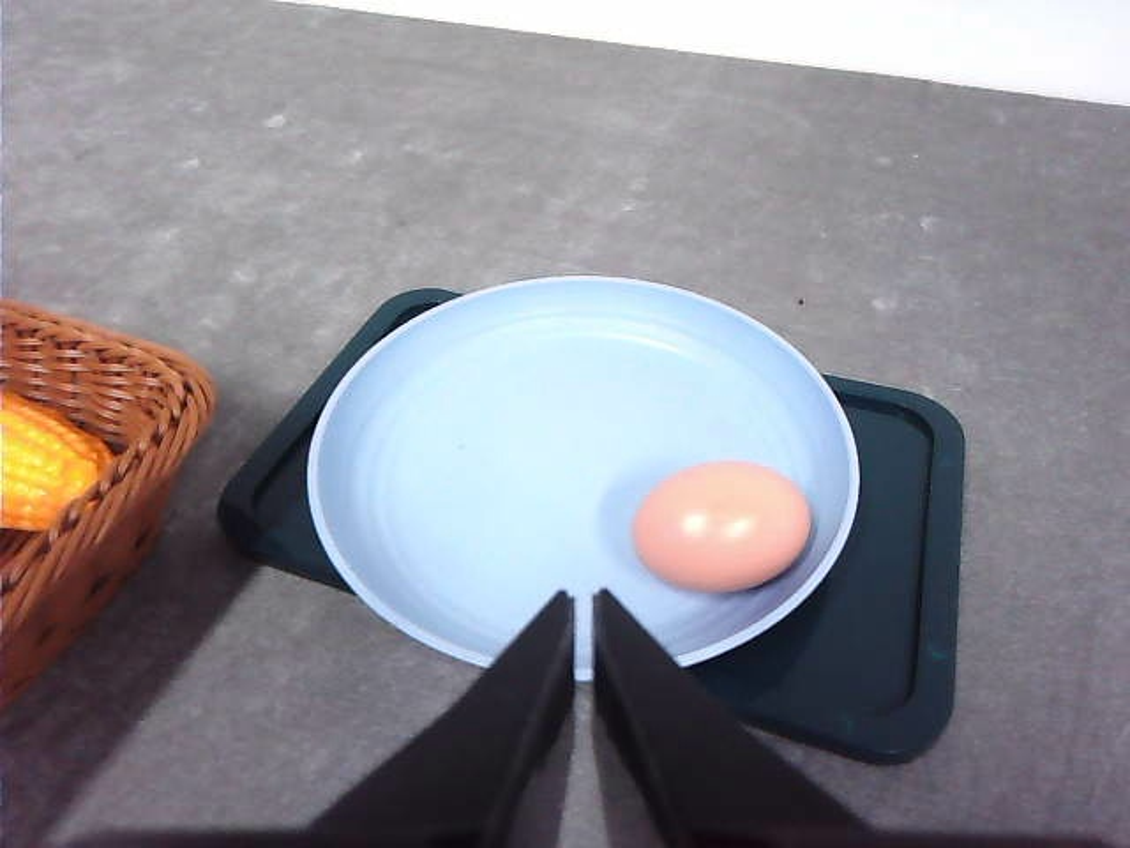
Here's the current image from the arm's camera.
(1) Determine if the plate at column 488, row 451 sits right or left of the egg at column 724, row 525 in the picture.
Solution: Left
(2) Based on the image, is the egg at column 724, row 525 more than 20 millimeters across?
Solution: Yes
